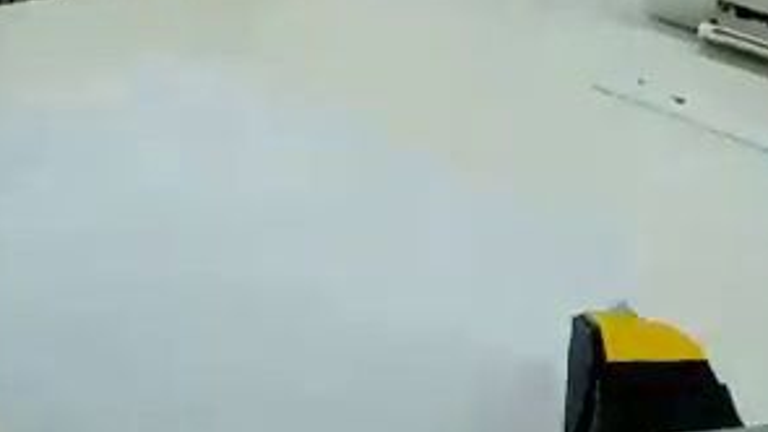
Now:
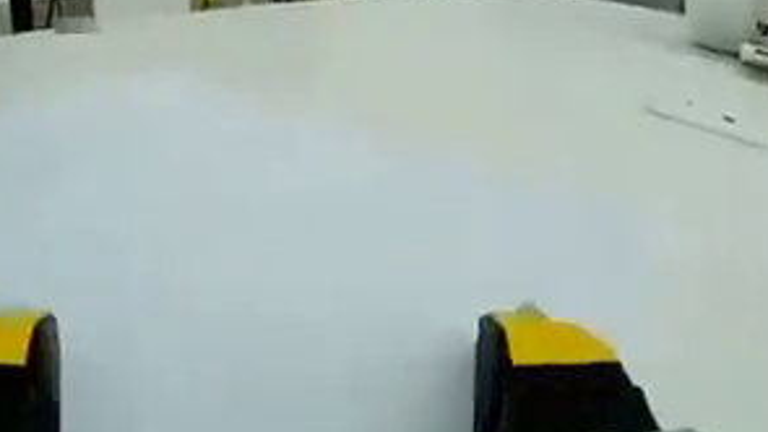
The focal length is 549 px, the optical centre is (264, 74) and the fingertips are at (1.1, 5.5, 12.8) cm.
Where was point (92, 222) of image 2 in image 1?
[64, 210]
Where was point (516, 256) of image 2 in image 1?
[484, 250]
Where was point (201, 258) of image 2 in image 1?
[167, 244]
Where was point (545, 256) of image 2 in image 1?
[512, 250]
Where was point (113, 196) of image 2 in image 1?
[83, 182]
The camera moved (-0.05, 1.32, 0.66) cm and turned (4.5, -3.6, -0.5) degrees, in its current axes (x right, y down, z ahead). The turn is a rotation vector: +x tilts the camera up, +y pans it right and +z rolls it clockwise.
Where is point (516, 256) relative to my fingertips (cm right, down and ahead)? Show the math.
Match in image 1: (484, 250)
Lens distortion: too large to triangulate
Estimated depth ≈ 15.2 cm
Right of the camera ≈ 7.9 cm
Down from the camera ≈ 5.7 cm
Offset = (right, down, depth) − fingertips = (7.9, 5.7, 15.2) − (1.1, 5.5, 12.8) = (6.8, 0.2, 2.4) cm
Between the fingers? no
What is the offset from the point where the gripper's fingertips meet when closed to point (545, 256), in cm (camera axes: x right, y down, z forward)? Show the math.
Match in image 1: (512, 250)
Lens distortion: too large to triangulate
Estimated depth ≈ 15.0 cm
Right of the camera ≈ 8.9 cm
Down from the camera ≈ 5.7 cm
Offset = (right, down, depth) − fingertips = (8.9, 5.7, 15.0) − (1.1, 5.5, 12.8) = (7.8, 0.2, 2.2) cm
Between the fingers? no
